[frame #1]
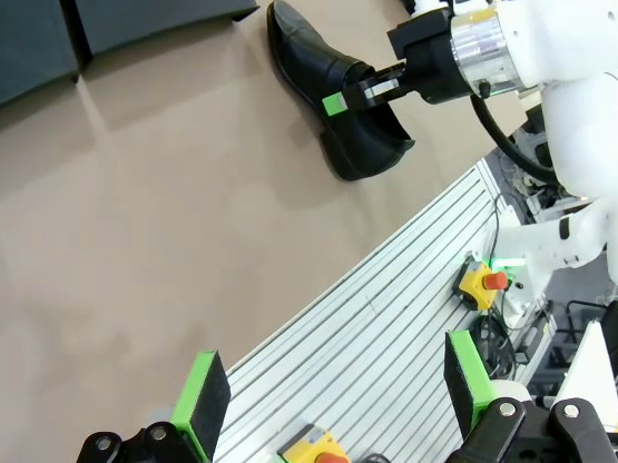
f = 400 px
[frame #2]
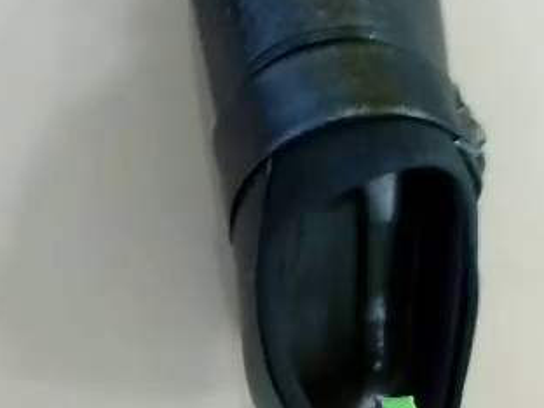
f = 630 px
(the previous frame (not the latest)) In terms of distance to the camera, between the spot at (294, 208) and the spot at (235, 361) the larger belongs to the spot at (294, 208).
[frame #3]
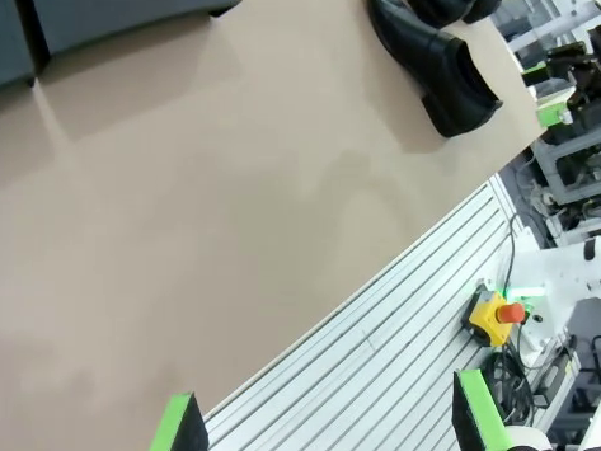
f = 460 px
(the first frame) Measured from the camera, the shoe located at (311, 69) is 47.6 centimeters away.
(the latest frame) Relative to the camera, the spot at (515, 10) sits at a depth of 317.0 centimeters.
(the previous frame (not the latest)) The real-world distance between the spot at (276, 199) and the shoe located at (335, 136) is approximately 2.0 centimeters.
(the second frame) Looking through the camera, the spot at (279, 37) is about 15.8 centimeters away.
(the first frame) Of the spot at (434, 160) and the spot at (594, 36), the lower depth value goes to the spot at (594, 36).
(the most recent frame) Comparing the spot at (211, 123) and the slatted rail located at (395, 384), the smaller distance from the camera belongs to the spot at (211, 123).
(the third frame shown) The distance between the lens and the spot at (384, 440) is 66.0 centimeters.
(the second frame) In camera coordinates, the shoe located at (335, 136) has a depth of 14.6 centimeters.
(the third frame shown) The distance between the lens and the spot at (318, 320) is 48.9 centimeters.
